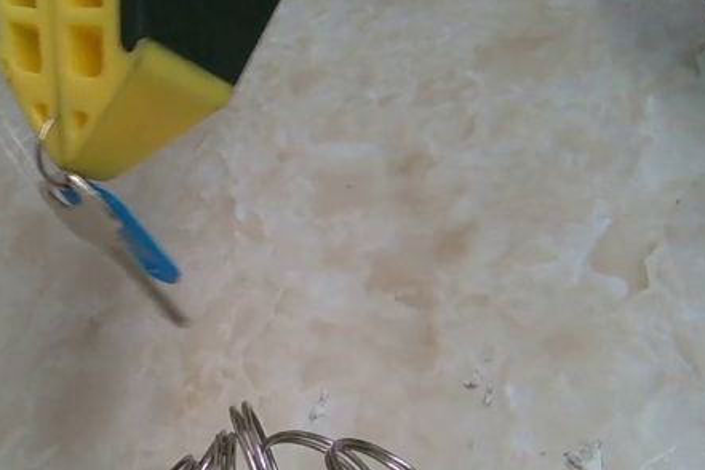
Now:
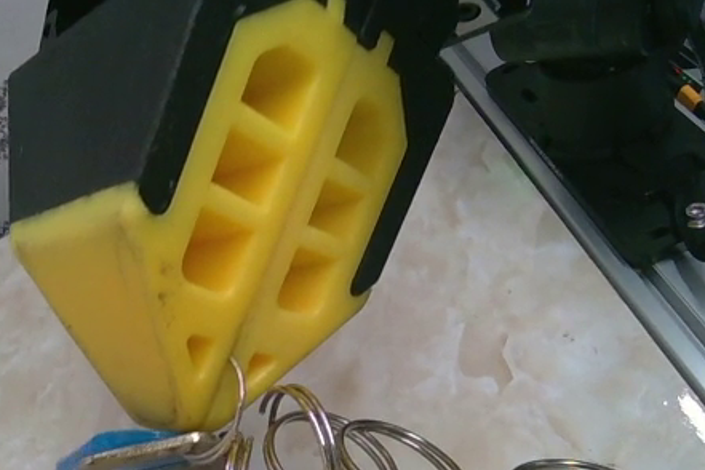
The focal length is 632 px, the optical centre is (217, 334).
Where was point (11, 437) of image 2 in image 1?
hidden
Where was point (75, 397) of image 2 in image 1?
[154, 179]
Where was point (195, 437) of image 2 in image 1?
moved
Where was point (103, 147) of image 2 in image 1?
moved
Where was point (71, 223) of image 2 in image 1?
moved
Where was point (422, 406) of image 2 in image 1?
[533, 286]
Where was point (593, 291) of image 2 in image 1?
out of view
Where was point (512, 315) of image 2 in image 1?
[670, 226]
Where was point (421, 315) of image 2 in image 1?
[563, 199]
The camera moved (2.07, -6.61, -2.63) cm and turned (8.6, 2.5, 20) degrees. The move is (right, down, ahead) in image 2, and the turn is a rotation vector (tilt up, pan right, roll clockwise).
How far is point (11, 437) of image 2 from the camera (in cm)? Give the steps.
Same point in image 1: hidden, so can't triangulate
Depth by eye ≈ 49.1 cm
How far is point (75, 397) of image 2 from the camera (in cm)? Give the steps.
Same point in image 1: (154, 179)
Lens distortion: small
Without the rotation = (154, 179) rotated by (-8.6, -2.5, -20) degrees = (96, 309)
Parallax in y = 309 - 397 = -88 px
Pixels from centre = 309 - 334 = -25 px
Depth = (focal length · move down - pixels from centre · move ahead) / parallax = (632 · (-6.61) - (-25) · (-2.63)) / (-88) = (-4177.52 - 65.75) / (-88) = -4243.27 / (-88) = 48.2 cm
